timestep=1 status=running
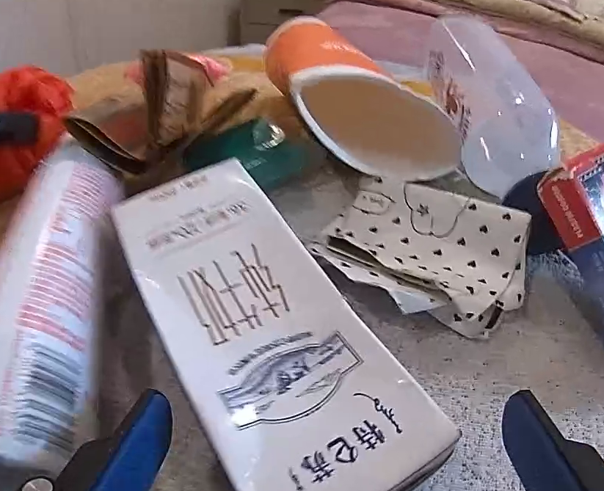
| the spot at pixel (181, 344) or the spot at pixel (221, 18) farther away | The spot at pixel (221, 18). |
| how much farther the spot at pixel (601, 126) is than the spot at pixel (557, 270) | 57.7 centimeters. |
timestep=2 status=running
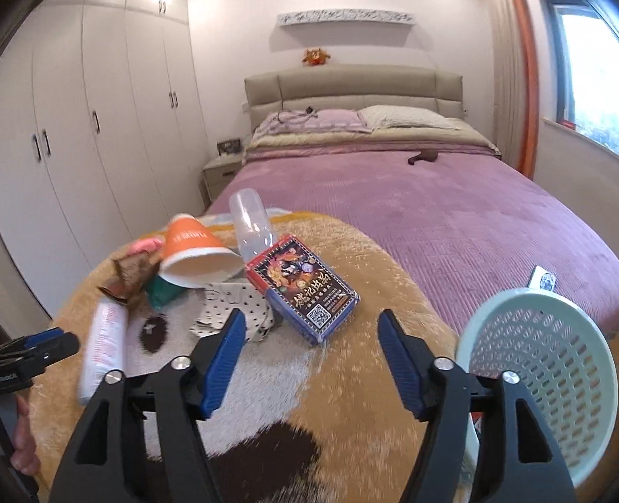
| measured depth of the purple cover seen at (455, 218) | 70.2 centimeters. |
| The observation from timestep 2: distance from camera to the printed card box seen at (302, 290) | 21.3 centimeters. |
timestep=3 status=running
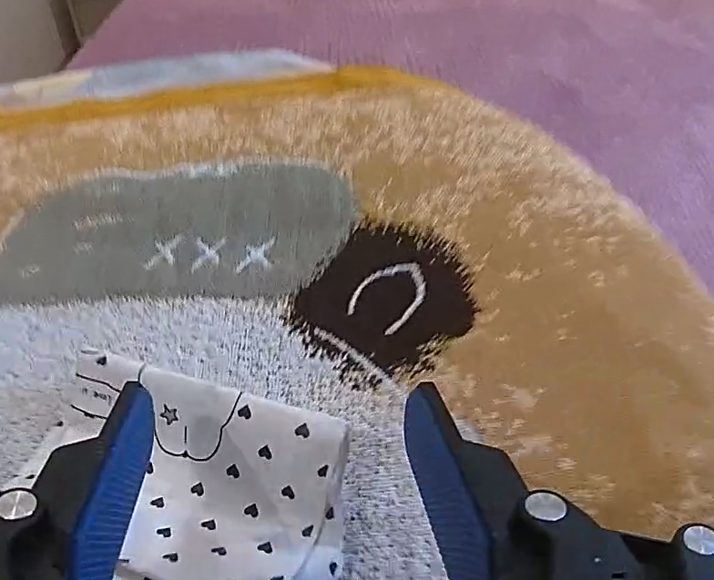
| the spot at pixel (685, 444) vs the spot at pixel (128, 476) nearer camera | The spot at pixel (128, 476). |
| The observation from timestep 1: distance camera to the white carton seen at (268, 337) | 12.4 centimeters. |
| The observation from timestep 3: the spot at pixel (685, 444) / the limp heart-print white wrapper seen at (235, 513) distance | 12.3 centimeters. |
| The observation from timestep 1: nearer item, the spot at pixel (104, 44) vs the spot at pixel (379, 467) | The spot at pixel (379, 467). |
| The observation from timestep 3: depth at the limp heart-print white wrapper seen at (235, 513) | 12.5 centimeters. |
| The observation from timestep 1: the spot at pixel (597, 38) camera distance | 111.6 centimeters. |
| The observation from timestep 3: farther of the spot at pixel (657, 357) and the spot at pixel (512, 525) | The spot at pixel (657, 357). |
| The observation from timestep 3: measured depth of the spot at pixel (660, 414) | 14.3 centimeters. |
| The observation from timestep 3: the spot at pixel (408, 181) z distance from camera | 20.1 centimeters. |
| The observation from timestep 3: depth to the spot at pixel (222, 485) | 12.9 centimeters. |
